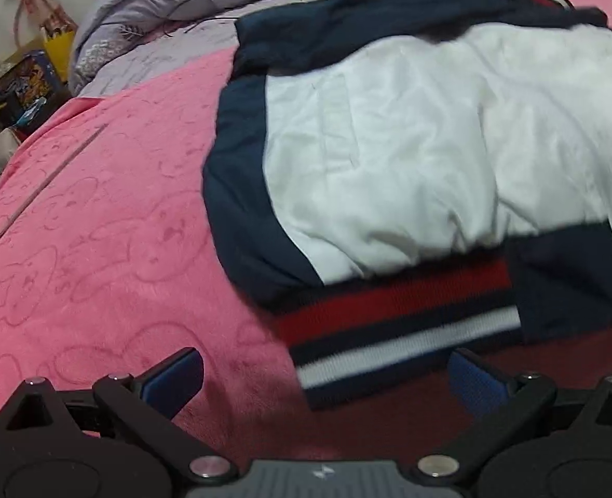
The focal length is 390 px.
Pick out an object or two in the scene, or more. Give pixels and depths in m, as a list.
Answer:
- striped hem (403,317): 0.145 m
- pink blanket (91,245): 0.240 m
- jacket (454,141): 0.185 m

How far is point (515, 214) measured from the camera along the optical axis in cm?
15.7

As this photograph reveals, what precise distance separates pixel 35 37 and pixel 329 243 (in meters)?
2.766

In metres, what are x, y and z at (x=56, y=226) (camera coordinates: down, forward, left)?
(-0.021, 0.286, 0.216)

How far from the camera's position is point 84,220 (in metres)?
0.273

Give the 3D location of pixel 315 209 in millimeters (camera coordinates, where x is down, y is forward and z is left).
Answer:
(-17, 169, -4)

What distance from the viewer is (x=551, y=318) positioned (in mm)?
139

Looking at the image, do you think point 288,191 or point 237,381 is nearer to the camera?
point 237,381

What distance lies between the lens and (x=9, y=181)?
0.450m

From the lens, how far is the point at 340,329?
0.145m

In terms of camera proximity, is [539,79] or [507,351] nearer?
[507,351]

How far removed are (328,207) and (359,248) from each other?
2.5 centimetres

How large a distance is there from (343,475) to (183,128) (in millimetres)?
351

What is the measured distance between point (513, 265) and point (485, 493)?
123 millimetres

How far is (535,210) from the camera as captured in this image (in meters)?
0.154

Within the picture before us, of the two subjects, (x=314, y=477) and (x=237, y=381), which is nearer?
(x=314, y=477)

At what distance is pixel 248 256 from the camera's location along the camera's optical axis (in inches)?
6.49

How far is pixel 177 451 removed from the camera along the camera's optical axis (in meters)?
0.063
